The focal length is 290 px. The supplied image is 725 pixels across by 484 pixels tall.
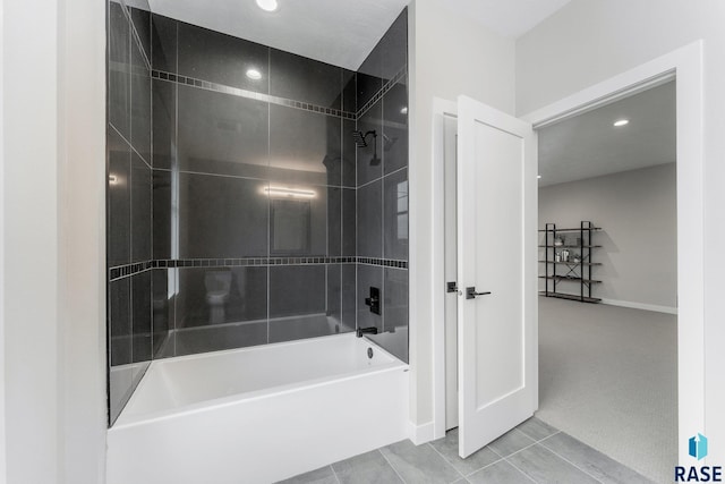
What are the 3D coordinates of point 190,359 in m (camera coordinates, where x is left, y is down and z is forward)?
(1.16, 0.79, 1.96)

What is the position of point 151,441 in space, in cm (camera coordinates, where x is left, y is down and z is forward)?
(92, 86, 126)

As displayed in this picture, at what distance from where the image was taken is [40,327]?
3.01 ft

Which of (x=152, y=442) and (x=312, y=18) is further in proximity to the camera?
(x=312, y=18)

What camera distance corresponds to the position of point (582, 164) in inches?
211

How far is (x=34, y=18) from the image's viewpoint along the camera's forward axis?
0.90 metres

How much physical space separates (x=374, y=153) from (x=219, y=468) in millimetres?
2113

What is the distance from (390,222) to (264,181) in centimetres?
101

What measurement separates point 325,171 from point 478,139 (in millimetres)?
1235

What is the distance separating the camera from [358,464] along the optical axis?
5.22ft

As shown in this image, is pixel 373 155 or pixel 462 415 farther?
pixel 373 155

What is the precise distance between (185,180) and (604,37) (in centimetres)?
271

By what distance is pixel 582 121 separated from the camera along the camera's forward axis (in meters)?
3.51

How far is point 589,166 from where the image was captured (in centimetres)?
544

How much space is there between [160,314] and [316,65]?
221cm

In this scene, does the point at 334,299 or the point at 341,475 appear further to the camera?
the point at 334,299

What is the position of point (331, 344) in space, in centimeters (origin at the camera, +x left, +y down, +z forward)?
(25, 83, 238)

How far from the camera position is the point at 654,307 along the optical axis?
17.6 ft

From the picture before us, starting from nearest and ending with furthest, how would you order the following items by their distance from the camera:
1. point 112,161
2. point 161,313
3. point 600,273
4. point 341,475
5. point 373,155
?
point 112,161
point 341,475
point 161,313
point 373,155
point 600,273

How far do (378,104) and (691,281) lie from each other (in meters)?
2.02

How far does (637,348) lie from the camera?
3395 millimetres

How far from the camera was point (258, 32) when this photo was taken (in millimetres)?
2105

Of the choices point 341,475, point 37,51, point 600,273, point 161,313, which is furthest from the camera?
point 600,273
